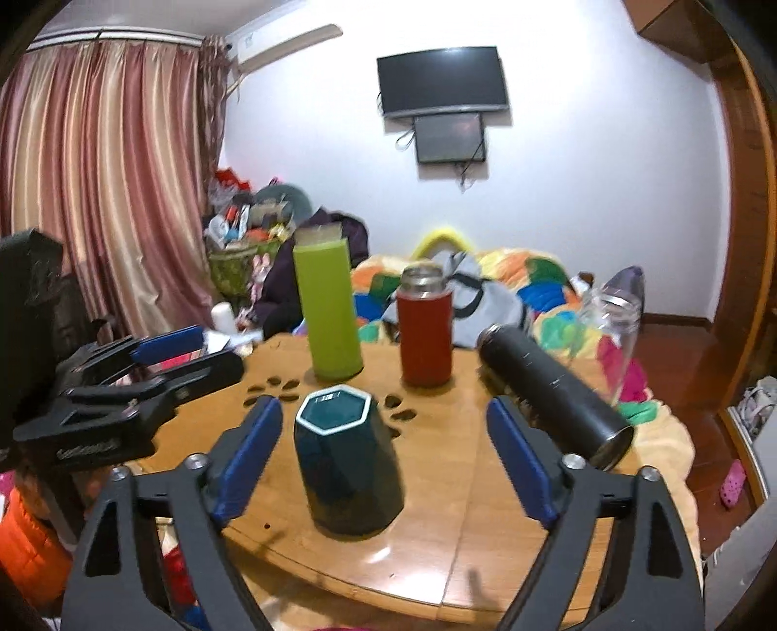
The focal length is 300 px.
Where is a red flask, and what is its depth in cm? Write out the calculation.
Position in the image: (425, 335)
Edge pixels: (422, 262), (424, 389)
Apparent size = sqrt((424 - 422)^2 + (389 - 262)^2) = 127 px
Physical size: about 14.2 cm
Depth = focal length * physical size / apparent size = 300 * 14.2 / 127 = 33.5 cm
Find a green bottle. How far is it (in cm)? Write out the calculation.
Position in the image: (328, 311)
Edge pixels: (301, 307), (353, 300)
Apparent size = sqrt((353 - 301)^2 + (307 - 300)^2) = 52 px
Physical size: about 6.2 cm
Depth = focal length * physical size / apparent size = 300 * 6.2 / 52 = 35.8 cm
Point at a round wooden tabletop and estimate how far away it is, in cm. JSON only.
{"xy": [437, 529], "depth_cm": 17.0}
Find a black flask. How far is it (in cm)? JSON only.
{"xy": [554, 389], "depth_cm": 21.4}
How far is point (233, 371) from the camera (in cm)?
13.9
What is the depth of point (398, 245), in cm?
192.5
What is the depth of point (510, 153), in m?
1.432
